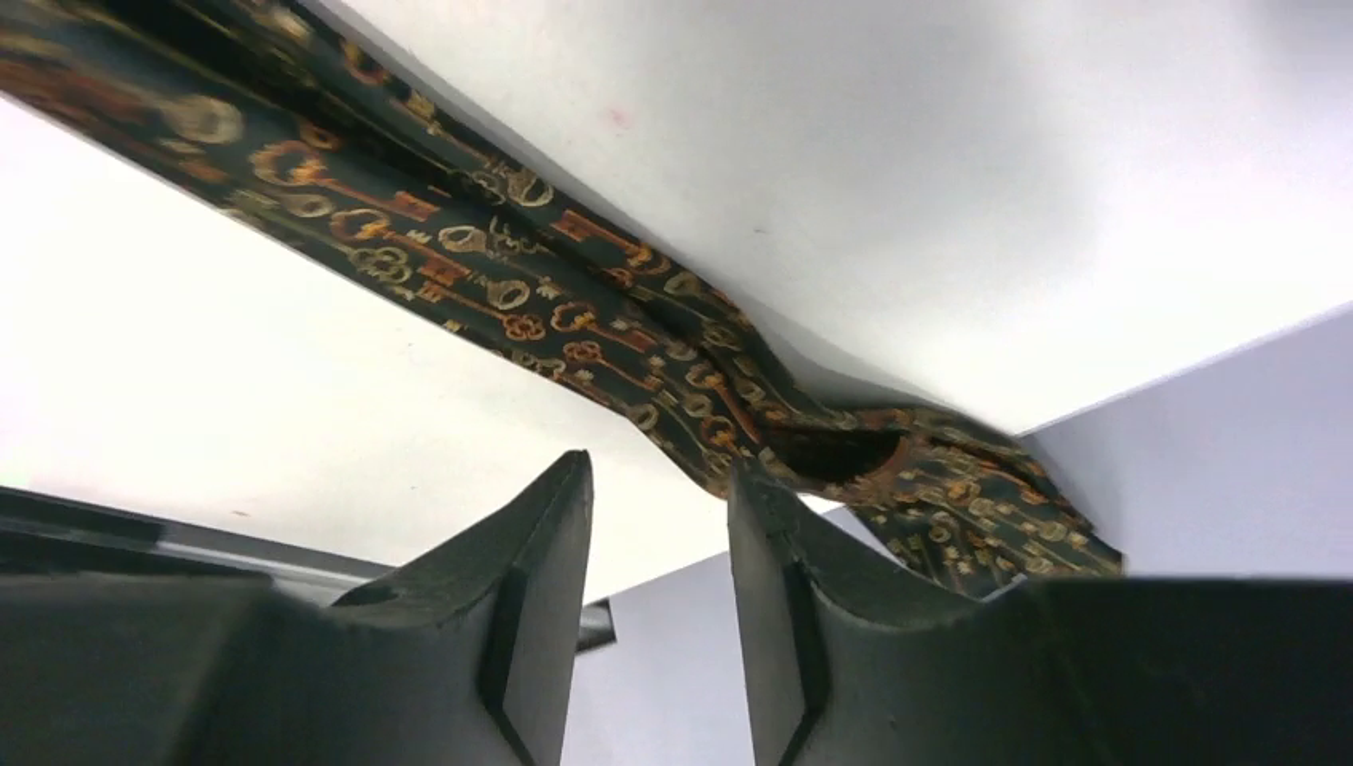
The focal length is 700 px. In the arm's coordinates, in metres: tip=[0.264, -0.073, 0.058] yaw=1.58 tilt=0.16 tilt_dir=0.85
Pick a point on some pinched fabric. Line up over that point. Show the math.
Pinched fabric: pixel (222, 88)
Spot straight below the gripper: (638, 318)
Offset right in the picture ≈ -0.064 m
Offset up in the picture ≈ 0.070 m
Picture right, in the arm's axes = (cos(yaw), sin(yaw)) = (cos(1.58), sin(1.58)) = (-0.009, 1.000)
Picture up, in the arm's axes = (-sin(yaw), cos(yaw)) = (-1.000, -0.009)
Move = offset right · picture right + offset up · picture up = -0.064 · (-0.009, 1.000) + 0.070 · (-1.000, -0.009) = (-0.069, -0.065) m
Goal = tip + move = (0.264, -0.073) + (-0.069, -0.065) = (0.195, -0.138) m
Distance to move = √((-0.069)² + (-0.065)²) = 0.095 m
Lined up already (within 0.02 m)? 0.095 ≥ 0.02, so no
